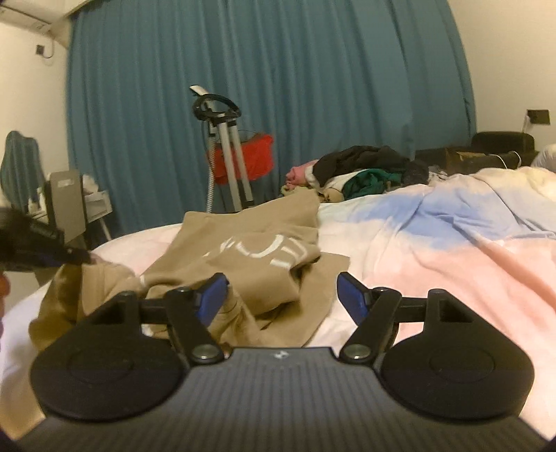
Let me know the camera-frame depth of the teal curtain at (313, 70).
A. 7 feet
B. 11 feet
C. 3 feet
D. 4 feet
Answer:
D.
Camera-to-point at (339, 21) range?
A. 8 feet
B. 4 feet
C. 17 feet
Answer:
B.
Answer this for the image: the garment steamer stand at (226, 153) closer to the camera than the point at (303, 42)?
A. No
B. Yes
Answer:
B.
